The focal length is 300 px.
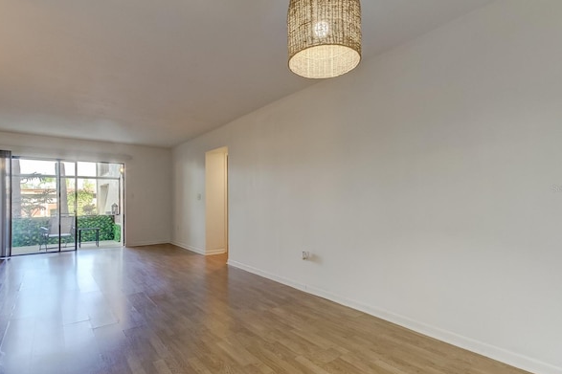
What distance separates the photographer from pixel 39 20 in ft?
7.86

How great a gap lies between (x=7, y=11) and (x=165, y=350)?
2918 mm

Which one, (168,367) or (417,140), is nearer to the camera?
(168,367)

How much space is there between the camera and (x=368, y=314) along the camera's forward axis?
3113mm

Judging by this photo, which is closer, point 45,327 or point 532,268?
point 532,268

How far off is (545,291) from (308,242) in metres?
2.37

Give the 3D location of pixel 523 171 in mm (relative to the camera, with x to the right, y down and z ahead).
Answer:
(1753, -111, 2162)

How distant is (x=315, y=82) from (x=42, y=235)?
713 centimetres

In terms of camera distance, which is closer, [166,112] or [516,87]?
[516,87]

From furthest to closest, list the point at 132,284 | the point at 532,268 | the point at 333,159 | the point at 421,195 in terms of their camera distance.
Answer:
the point at 132,284
the point at 333,159
the point at 421,195
the point at 532,268

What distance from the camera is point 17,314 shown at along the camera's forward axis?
3.15 meters

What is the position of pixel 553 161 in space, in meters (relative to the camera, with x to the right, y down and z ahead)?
(1.86, -0.18, 2.04)

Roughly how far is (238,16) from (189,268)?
4.27m

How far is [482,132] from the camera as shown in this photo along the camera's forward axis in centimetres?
237

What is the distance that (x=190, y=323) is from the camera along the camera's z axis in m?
2.92

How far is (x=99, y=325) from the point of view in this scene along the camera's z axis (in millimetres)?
2860

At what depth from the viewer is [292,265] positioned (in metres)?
4.20

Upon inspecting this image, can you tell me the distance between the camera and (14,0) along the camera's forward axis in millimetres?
2161

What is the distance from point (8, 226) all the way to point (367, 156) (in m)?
7.46

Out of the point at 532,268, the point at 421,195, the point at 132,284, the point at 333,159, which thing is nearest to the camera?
the point at 532,268

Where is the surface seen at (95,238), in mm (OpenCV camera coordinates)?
(-4899, 1364, 7813)

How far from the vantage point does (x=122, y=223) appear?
310 inches

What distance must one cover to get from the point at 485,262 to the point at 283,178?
2.68 metres
